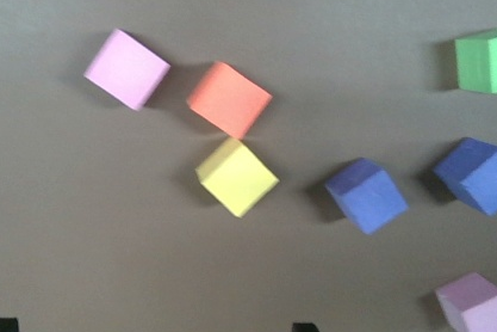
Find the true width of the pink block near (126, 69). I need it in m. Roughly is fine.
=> Around 0.07 metres.
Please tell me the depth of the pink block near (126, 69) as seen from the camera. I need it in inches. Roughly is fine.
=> Around 19 inches.
